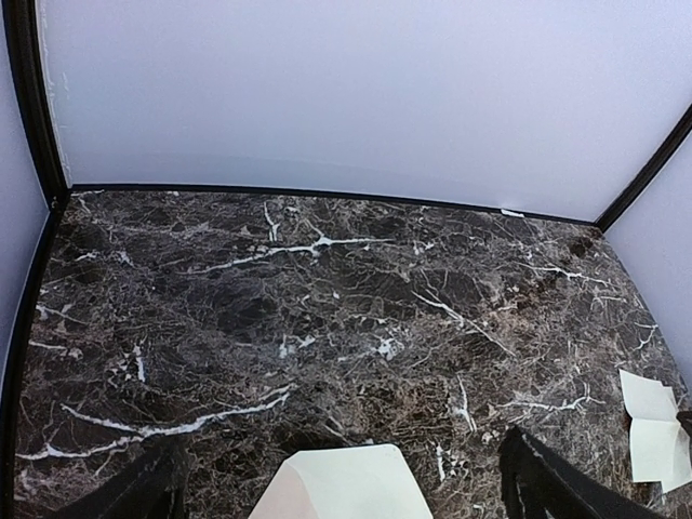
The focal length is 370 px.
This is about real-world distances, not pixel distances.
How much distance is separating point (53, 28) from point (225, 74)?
0.224m

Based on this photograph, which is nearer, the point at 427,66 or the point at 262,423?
the point at 262,423

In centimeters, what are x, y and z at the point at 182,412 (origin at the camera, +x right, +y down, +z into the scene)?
(-14.3, 14.0, 30.4)

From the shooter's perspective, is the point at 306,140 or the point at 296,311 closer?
the point at 296,311

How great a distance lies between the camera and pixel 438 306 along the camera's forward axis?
0.471 meters

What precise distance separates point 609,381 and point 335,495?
48.1 cm

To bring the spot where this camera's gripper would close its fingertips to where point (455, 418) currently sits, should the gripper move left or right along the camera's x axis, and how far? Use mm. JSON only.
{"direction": "right", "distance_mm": 130}

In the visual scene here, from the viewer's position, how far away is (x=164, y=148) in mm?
444

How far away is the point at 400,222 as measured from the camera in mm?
553

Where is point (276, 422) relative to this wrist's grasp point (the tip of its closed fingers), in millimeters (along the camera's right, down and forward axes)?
(-59, 98, 233)

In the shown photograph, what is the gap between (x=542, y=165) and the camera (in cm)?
62.0

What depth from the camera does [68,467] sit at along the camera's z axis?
0.767ft

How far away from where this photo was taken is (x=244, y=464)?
292 millimetres

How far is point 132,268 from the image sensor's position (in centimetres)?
38.0

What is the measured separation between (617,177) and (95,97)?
3.365ft

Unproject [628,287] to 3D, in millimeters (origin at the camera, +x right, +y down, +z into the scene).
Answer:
(666, 59, 664)

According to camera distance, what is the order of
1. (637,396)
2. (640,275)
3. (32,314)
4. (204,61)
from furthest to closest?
(640,275), (637,396), (204,61), (32,314)

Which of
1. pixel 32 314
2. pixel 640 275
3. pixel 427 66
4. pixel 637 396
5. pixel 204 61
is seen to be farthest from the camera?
pixel 640 275

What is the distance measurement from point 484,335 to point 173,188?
0.467 meters

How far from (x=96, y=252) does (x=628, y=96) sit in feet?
2.966

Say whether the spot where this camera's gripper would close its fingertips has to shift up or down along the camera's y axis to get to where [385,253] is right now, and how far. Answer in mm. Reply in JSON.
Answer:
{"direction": "up", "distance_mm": 64}

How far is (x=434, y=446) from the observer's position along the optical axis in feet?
1.144

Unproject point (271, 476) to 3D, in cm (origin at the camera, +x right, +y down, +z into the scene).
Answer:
(-5.8, 19.3, 29.1)

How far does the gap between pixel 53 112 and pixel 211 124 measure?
8.63 inches

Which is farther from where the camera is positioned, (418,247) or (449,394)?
(418,247)

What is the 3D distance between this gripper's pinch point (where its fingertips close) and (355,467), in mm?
251

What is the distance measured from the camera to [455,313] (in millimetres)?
471
